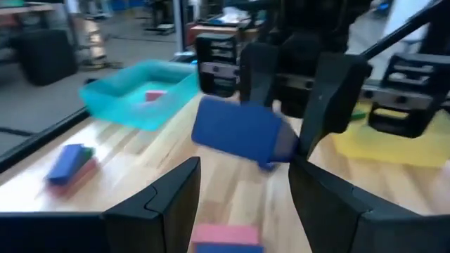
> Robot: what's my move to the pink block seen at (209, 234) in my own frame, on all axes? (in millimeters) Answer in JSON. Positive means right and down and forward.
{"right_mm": -30, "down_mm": 146, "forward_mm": 105}
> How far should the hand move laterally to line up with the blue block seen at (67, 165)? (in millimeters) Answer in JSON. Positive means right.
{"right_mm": -228}
